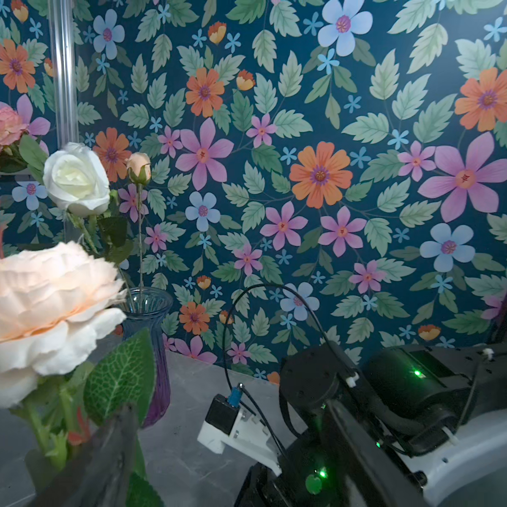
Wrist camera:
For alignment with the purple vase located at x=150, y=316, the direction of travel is left.
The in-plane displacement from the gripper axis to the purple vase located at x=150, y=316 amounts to 126 millimeters to the left and 194 millimeters down.
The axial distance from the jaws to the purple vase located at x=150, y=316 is 304 millimeters.
